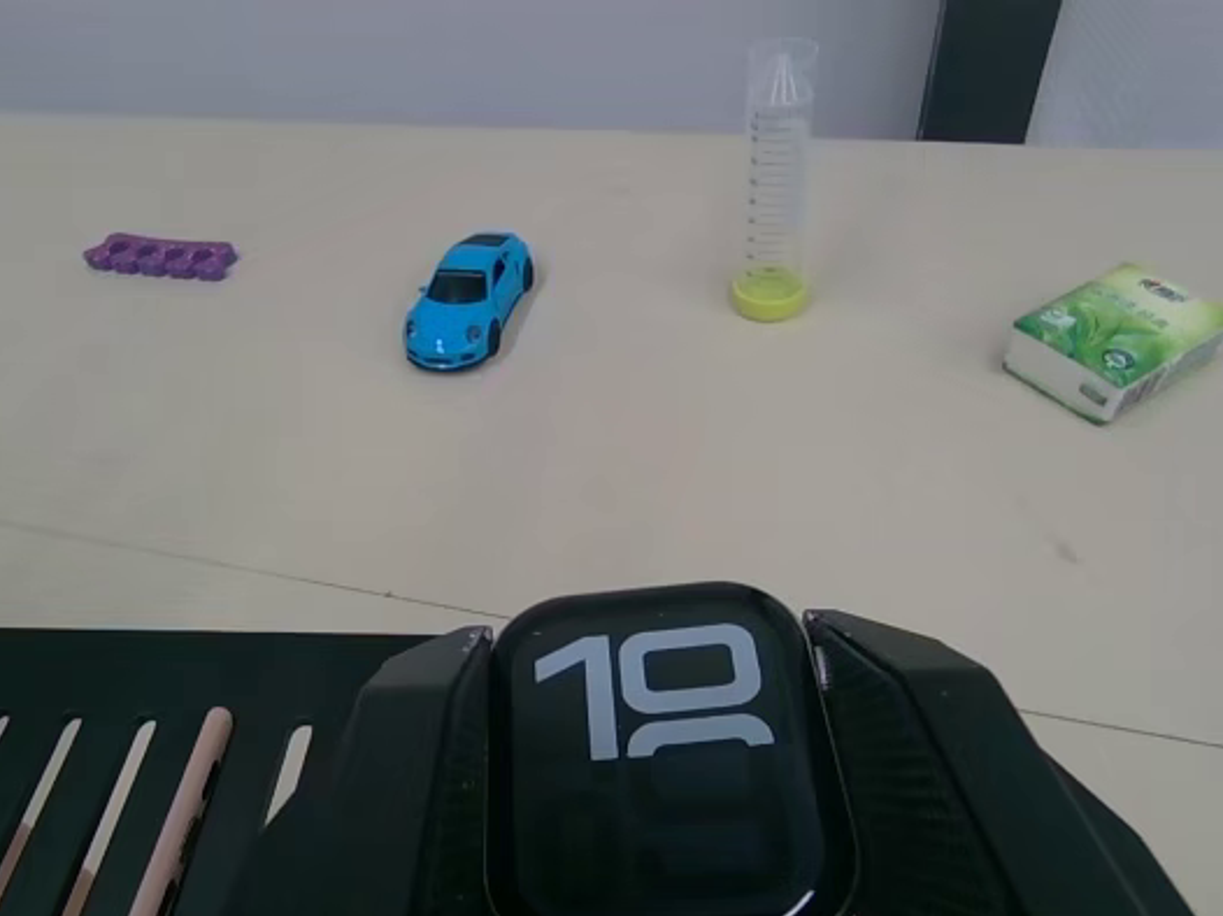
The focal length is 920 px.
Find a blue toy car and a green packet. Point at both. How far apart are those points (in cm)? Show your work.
Blue toy car: pixel (466, 296), depth ≈ 44.1 cm
Green packet: pixel (1117, 340), depth ≈ 36.9 cm
Difference across the image ≈ 27.3 cm
Depth difference = 44.1 − 36.9 = 7.2 cm
Straight-line distance = √(difference across the image² + depth difference²) = √(27.3² + 7.2²) = 28.2 cm
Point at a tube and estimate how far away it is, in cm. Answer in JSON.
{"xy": [780, 173], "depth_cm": 39.9}
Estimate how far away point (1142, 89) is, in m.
0.612
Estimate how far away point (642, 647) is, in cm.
9.3
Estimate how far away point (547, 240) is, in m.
0.511
